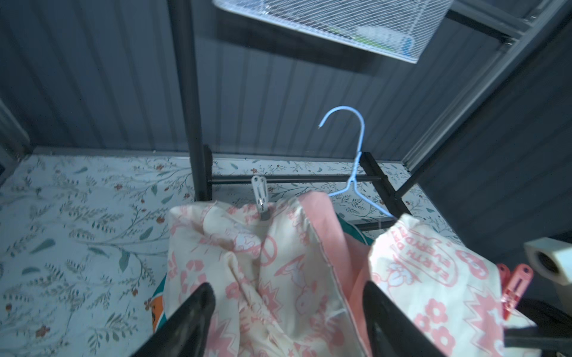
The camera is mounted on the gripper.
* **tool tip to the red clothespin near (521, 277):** 27 cm
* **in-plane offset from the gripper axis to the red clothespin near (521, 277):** right by 24 cm, then down by 9 cm
